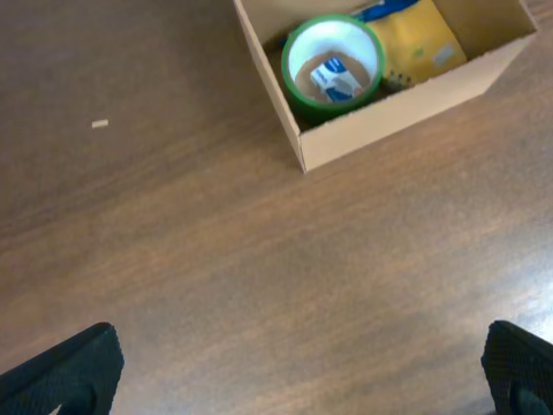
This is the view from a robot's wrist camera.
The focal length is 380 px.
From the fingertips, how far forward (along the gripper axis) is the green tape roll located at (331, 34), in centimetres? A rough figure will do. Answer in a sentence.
To be level with the green tape roll located at (331, 34), the gripper must still advance 31 centimetres.
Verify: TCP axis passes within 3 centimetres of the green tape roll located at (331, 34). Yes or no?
No.
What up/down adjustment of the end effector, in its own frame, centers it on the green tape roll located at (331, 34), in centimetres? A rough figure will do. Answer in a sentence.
For the arm to point straight at the green tape roll located at (331, 34), its up/down shift in gripper coordinates is 7 centimetres up.
